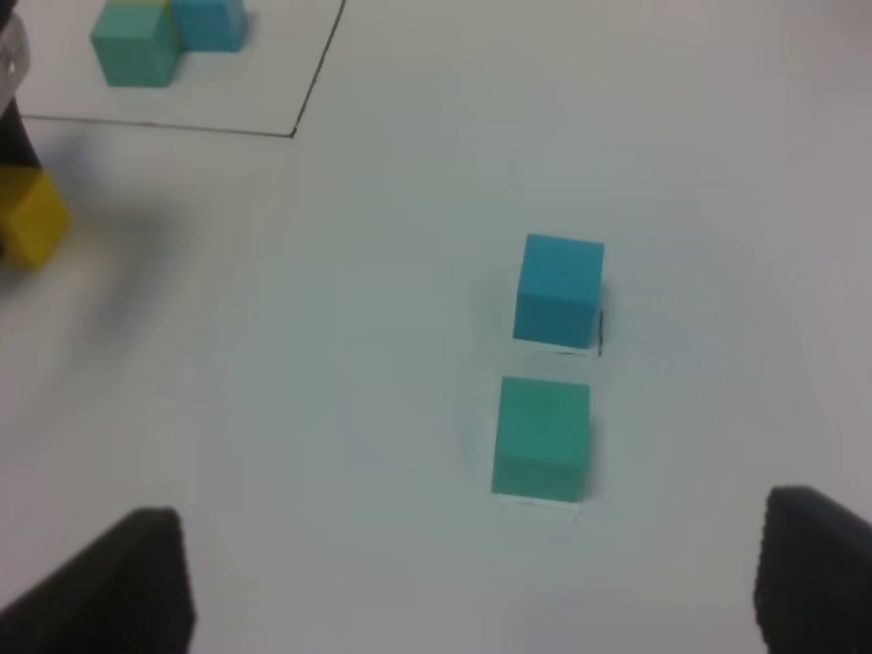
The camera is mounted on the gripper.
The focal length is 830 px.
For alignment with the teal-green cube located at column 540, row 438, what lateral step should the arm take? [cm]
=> 4.8 cm to the right
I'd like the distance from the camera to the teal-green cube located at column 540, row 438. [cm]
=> 36.0 cm
